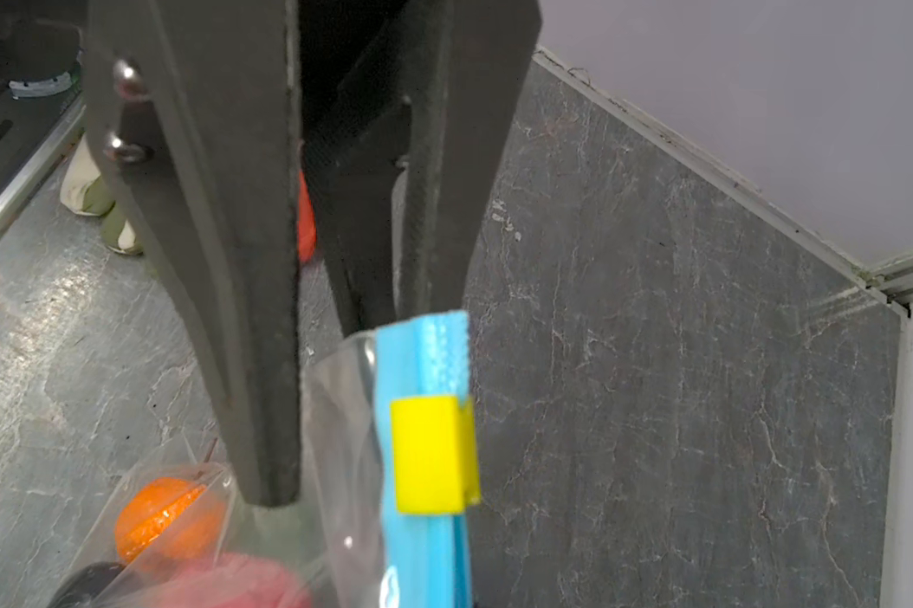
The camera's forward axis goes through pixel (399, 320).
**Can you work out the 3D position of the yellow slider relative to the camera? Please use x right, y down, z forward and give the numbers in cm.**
(0.3, 1.8, 8.0)

